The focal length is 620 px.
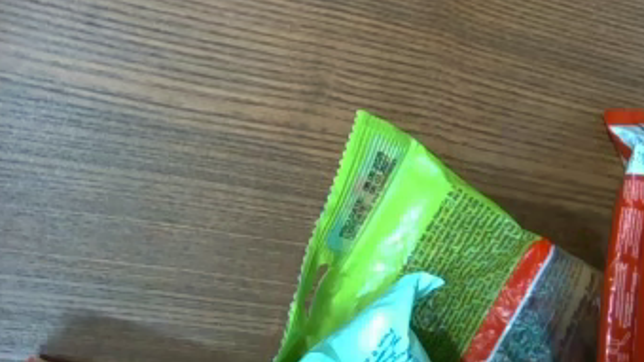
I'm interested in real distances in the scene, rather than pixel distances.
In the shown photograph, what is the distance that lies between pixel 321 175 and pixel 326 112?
22 mm

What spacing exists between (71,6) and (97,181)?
0.056 metres

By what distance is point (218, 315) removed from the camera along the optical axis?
222mm

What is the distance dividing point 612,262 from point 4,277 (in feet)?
0.678

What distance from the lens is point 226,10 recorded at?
21.6 centimetres

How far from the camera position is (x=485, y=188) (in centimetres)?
22.6

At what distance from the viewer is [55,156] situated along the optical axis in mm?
215

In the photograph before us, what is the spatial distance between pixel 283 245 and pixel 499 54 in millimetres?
105

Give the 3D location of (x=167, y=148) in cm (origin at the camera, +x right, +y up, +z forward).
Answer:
(-5.1, 1.1, 21.7)

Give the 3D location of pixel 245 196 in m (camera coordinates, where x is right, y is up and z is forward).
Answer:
(-0.026, -0.005, 0.220)

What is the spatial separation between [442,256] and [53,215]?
0.426 feet

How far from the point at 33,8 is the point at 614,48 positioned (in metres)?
0.204

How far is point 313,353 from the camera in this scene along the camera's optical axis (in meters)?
0.190

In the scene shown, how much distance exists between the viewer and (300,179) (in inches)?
8.70

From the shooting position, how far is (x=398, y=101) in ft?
0.727

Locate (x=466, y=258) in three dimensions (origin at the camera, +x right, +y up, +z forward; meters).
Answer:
(0.051, -0.027, 0.210)

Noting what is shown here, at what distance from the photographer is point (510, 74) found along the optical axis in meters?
0.224

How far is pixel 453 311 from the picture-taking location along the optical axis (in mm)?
213
